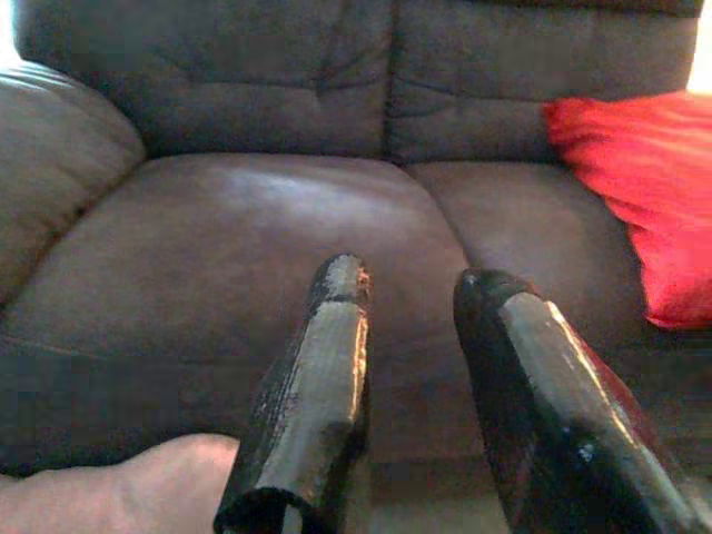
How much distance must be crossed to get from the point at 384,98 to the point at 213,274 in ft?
1.90

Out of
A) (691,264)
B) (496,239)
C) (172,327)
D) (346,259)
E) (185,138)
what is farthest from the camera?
(185,138)

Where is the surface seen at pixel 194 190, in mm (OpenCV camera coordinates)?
(-215, -94, 580)

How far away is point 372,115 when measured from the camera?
0.87m

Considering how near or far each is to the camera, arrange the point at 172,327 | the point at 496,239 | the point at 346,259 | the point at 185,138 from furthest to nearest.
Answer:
the point at 185,138 > the point at 496,239 > the point at 172,327 > the point at 346,259

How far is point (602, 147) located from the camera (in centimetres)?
73.5

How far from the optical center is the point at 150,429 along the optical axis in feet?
1.38

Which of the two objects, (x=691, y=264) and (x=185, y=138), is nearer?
(x=691, y=264)

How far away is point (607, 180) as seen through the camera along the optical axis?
67.9 centimetres

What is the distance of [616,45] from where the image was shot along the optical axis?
2.947ft

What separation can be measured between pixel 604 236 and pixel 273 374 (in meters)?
0.63

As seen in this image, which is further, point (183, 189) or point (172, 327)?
point (183, 189)

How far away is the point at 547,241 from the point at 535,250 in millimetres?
28

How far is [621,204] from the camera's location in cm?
62.8

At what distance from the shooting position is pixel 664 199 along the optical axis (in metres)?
0.56

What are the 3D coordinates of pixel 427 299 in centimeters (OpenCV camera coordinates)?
(7.6, 4.1, 48.0)

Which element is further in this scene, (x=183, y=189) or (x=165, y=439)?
(x=183, y=189)

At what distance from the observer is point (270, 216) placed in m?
0.53

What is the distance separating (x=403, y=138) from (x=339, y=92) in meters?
0.15

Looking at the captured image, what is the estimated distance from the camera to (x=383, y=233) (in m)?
0.54

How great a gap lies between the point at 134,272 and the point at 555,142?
780 mm

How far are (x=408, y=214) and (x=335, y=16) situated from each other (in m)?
0.47

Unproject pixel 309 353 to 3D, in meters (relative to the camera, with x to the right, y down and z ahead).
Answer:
(-0.007, 0.013, 0.062)
